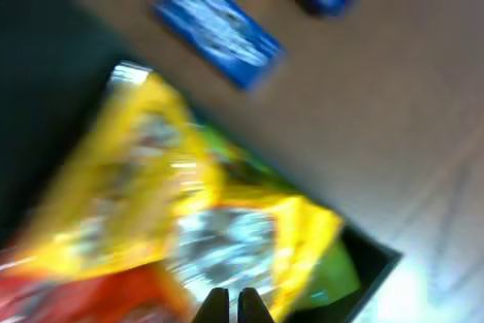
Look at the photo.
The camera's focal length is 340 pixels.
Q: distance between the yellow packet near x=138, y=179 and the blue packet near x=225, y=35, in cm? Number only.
11.1
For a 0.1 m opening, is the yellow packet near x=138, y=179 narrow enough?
Yes
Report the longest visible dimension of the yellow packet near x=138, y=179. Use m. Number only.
0.109
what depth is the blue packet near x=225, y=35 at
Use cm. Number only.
21.5
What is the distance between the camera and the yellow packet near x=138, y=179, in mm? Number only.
174
